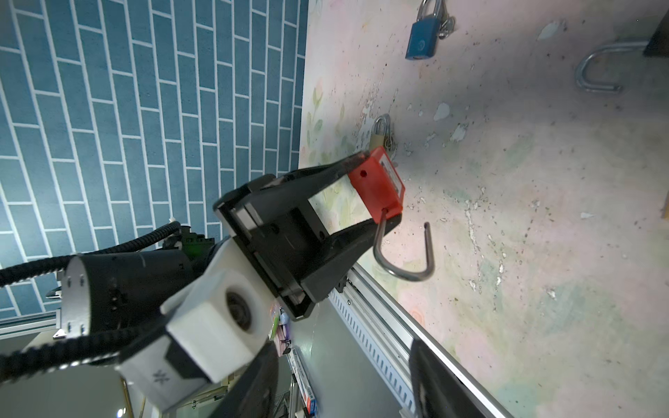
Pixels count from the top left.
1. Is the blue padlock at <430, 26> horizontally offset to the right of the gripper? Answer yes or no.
Yes.
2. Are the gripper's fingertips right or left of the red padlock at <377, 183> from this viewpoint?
left
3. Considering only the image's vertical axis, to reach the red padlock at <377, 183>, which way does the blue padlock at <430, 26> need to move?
down
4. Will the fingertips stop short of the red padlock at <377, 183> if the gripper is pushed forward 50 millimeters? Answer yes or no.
Yes.
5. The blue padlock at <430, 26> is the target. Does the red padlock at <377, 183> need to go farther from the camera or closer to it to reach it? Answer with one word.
farther
